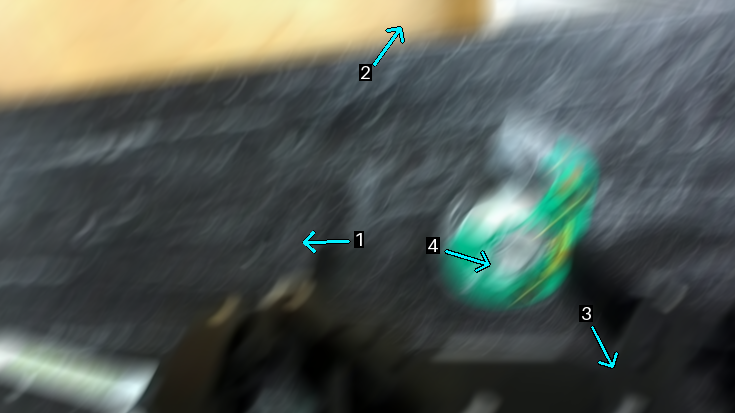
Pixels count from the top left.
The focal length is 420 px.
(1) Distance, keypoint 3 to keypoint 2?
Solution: 32.3 cm.
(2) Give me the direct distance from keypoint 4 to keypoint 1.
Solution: 9.9 cm.
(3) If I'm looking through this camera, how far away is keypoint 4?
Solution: 22.2 cm.
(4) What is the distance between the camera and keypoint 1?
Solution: 22.9 cm.
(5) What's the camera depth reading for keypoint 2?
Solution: 34.9 cm.
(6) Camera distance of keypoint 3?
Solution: 8.0 cm.
